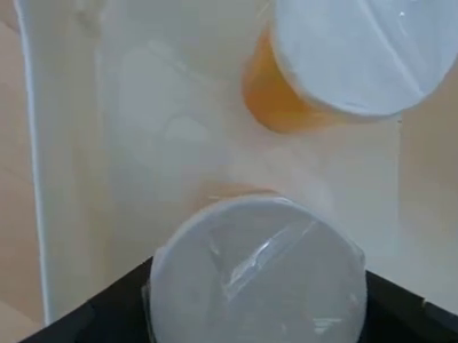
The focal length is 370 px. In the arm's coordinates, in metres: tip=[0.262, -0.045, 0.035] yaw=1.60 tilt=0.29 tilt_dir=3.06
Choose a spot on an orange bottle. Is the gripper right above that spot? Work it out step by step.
Orange bottle: pixel (251, 290)
Going straight down, the gripper lands at: (253, 269)
Gap right in the picture: about -0.005 m
Gap up in the picture: about 0.004 m
Picture right, in the arm's axes = (cos(yaw), sin(yaw)) = (cos(1.60), sin(1.60)) = (-0.029, 1.000)
Picture up, in the arm's axes = (-sin(yaw), cos(yaw)) = (-1.000, -0.029)
Move = gap right * picture right + gap up * picture up = -0.005 * (-0.029, 1.000) + 0.004 * (-1.000, -0.029) = (-0.004, -0.005) m
New position = tip + move = (0.262, -0.045) + (-0.004, -0.005) = (0.258, -0.050) m
Length of the move = sqrt((-0.004)^2 + (-0.005)^2) = 0.006 m
Lined up (within 0.02 m)? 0.006 < 0.02, so yes
